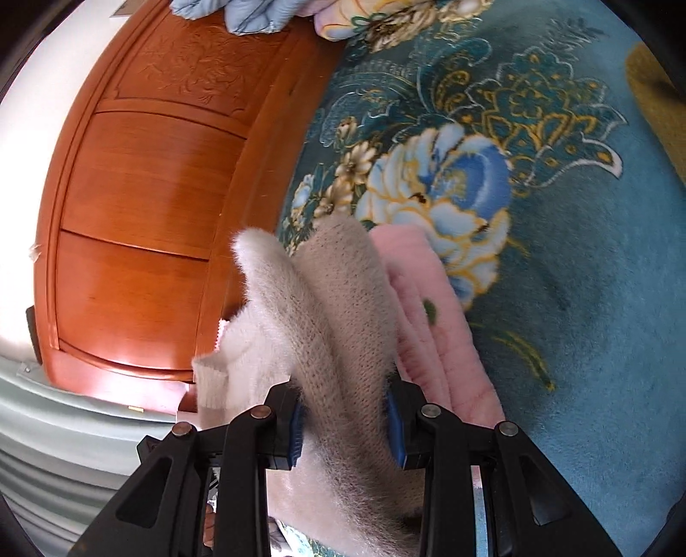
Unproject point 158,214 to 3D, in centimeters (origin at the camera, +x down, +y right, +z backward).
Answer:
(-15.0, -34.4, -39.2)

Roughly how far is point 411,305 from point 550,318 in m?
0.094

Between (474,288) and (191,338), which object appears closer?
(474,288)

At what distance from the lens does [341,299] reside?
11.2 centimetres

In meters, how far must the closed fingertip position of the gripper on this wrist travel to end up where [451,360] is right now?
0.068

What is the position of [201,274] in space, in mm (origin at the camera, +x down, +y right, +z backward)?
(-41, -282, -478)

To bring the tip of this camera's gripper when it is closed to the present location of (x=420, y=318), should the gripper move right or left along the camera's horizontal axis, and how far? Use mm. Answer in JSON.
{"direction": "right", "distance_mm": 46}

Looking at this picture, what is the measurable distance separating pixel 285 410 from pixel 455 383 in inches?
4.13

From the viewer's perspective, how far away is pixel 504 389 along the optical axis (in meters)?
0.143

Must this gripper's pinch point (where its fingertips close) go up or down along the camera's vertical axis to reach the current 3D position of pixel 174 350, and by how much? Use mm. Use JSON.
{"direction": "down", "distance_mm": 89}

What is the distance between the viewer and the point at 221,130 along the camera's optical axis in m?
0.399

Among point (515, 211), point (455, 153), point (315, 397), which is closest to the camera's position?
point (315, 397)

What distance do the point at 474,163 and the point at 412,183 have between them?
0.072m

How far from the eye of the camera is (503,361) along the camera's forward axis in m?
0.148

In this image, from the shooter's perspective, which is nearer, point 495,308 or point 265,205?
point 495,308

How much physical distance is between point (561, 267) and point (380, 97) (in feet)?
1.075

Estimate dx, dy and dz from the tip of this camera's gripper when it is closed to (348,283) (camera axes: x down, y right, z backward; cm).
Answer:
(-4.1, 0.2, 1.4)

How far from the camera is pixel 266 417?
74mm

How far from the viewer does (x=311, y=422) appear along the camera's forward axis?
9.1 centimetres

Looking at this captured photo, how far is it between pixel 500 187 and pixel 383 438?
190 millimetres

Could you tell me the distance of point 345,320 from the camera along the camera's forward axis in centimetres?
10.8

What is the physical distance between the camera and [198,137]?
38.0cm

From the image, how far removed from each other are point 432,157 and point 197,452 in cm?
27.9

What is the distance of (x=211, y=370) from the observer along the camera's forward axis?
0.285m

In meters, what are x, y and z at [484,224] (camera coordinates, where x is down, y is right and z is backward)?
(-0.054, 0.110, -0.175)

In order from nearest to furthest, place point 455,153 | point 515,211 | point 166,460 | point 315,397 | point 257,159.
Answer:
point 166,460 < point 315,397 < point 515,211 < point 455,153 < point 257,159

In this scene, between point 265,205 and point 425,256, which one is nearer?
point 425,256
